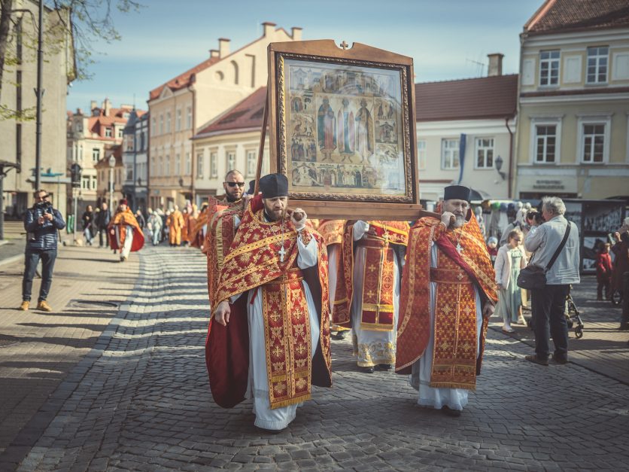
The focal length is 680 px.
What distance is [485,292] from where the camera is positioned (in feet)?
19.8

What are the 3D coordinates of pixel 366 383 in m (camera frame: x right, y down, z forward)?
(0.53, 1.50, 6.93)

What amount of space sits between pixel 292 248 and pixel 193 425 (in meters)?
1.63

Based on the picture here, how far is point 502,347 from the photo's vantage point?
935 cm

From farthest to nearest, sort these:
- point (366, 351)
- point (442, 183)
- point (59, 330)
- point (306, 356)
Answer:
point (442, 183), point (59, 330), point (366, 351), point (306, 356)

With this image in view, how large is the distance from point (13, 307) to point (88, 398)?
5.57 meters

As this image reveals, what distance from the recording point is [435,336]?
6024mm

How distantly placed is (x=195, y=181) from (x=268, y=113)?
45108 millimetres

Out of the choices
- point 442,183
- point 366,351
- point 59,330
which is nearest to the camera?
point 366,351

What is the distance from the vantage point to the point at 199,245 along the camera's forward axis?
1255cm

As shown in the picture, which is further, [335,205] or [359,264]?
[359,264]

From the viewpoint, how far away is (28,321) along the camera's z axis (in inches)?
398

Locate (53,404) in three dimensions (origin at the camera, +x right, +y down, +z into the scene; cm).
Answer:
(-233, 150, 612)

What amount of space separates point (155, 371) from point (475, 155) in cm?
2845

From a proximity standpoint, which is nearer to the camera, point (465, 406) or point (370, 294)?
point (465, 406)

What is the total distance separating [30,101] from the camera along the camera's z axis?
3785 cm

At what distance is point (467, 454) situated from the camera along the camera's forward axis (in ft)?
16.1

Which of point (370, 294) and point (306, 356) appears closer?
point (306, 356)

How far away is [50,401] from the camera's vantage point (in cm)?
619

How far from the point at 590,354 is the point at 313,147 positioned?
16.8 ft

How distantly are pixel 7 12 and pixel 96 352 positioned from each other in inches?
442

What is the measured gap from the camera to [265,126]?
619 cm

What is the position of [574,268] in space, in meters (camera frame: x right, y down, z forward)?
(3.11, 0.39, 8.13)
